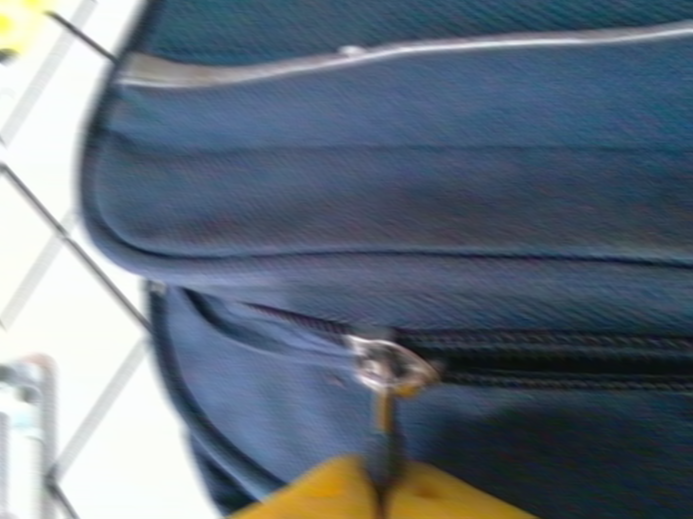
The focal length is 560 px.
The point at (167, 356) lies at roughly 141mm from the camera.
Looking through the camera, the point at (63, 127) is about 362mm away.
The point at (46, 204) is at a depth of 352mm.
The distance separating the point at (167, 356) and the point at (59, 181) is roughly 258mm.
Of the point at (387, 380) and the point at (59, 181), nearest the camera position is the point at (387, 380).
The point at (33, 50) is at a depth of 395mm.
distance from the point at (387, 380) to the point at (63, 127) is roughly 350mm
